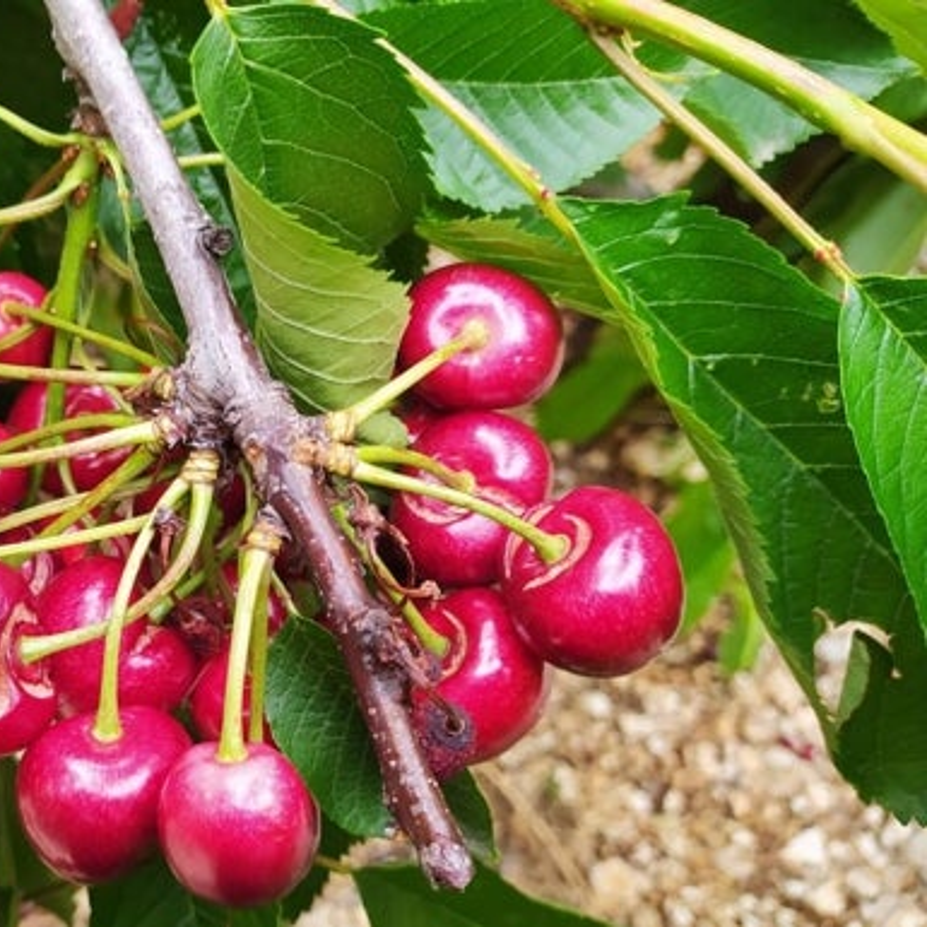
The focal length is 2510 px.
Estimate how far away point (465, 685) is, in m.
0.327
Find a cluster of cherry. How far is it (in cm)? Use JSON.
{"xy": [99, 591], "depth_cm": 33.1}
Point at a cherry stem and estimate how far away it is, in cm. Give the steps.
Position in the image: (121, 615)
Opposite edges: (95, 735), (176, 477)
Span in the image = √((176 - 95)² + (735 - 477)²) = 270 px
Actual span ≈ 3.4 cm
Depth = focal length × actual span / span in the image = 2510 × 3.4 / 270 = 31.6 cm
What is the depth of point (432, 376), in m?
0.353
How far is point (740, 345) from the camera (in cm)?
33.8
